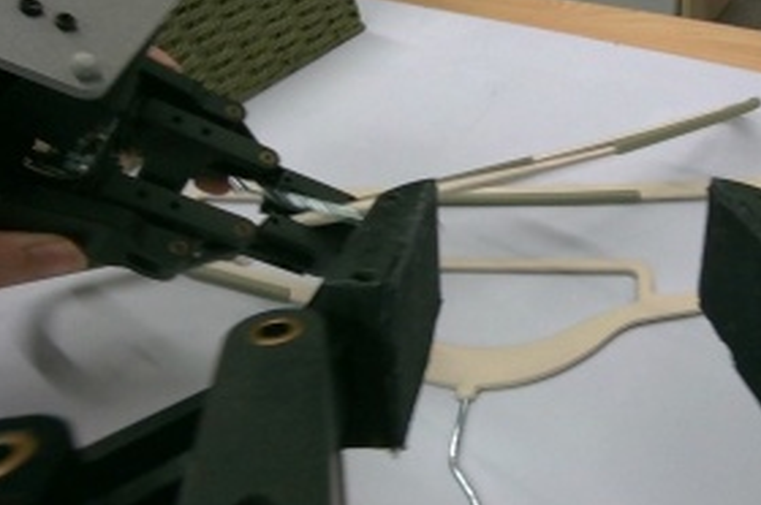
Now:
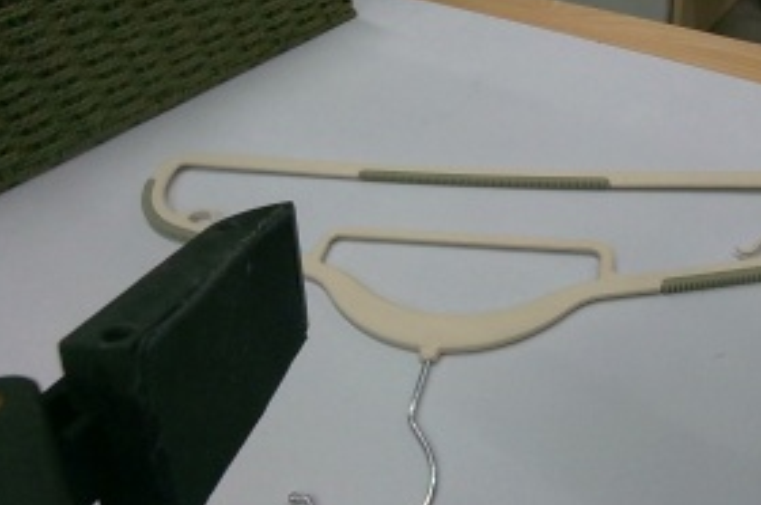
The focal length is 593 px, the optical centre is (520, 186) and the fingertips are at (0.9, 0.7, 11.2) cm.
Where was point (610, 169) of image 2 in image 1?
[639, 180]
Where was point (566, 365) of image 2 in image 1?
[610, 397]
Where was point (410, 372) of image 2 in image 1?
[448, 413]
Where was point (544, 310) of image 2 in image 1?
[584, 338]
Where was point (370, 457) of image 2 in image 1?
out of view
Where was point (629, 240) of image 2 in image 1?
[665, 257]
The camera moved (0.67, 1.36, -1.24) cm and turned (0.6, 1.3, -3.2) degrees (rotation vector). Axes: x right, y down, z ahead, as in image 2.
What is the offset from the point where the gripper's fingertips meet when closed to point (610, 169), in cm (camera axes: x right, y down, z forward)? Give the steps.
Same point in image 1: (639, 180)
Lens distortion: small
Without the rotation = (639, 180) rotated by (-0.6, -1.3, 3.2) degrees = (625, 192)
Parallax in y = 192 − 169 = 23 px
Pixels from centre = 192 − 186 = 6 px
Depth = (focal length × move down − pixels from centre × move ahead) ÷ parallax = (593 × 1.36 − 6 × (-1.24)) ÷ 23 = (806.48 − (-7.44)) ÷ 23 = 813.92 ÷ 23 = 35.4 cm
Right of the camera = (x − centre x) × depth ÷ focal length = (610 − 520) × 35.4 ÷ 593 = 5.4 cm
Down from the camera = (y − centre y) × depth ÷ focal length = (169 − 186) × 35.4 ÷ 593 = -1.0 cm
From the fingertips = (right, down, depth) − fingertips = (5.4, -1.0, 35.4) − (0.9, 0.7, 11.2) = (4.5, -1.7, 24.2) cm
Between the fingers? no
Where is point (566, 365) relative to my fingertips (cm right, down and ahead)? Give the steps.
Same point in image 1: (610, 397)
Lens distortion: small
Without the rotation = (610, 397) rotated by (-0.6, -1.3, 3.2) degrees = (585, 408)
Parallax in y = 408 − 365 = 43 px
Pixels from centre = 408 − 186 = 222 px
Depth = (focal length × move down − pixels from centre × move ahead) ÷ parallax = (593 × 1.36 − 222 × (-1.24)) ÷ 43 = (806.48 − (-275.28)) ÷ 43 = 1081.76 ÷ 43 = 25.2 cm
Right of the camera = (x − centre x) × depth ÷ focal length = (566 − 520) × 25.2 ÷ 593 = 2.0 cm
Down from the camera = (y − centre y) × depth ÷ focal length = (365 − 186) × 25.2 ÷ 593 = 7.6 cm
From the fingertips = (right, down, depth) − fingertips = (2.0, 7.6, 25.2) − (0.9, 0.7, 11.2) = (1.1, 6.9, 14.0) cm
Between the fingers? no
